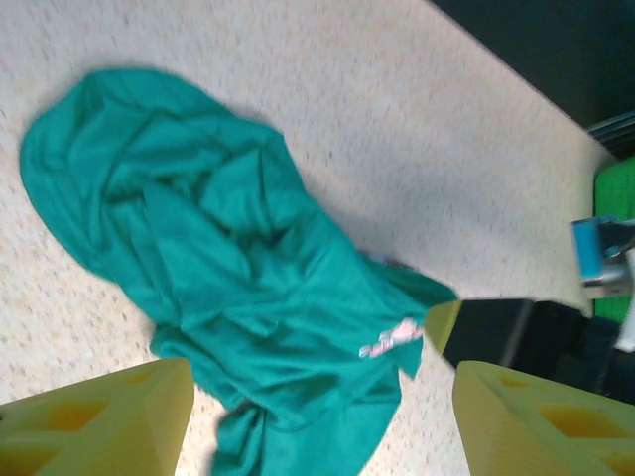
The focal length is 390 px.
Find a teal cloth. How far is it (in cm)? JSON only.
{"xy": [175, 197], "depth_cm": 27.8}
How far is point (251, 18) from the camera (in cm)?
37.1
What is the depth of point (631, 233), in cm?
20.1
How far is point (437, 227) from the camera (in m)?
0.446
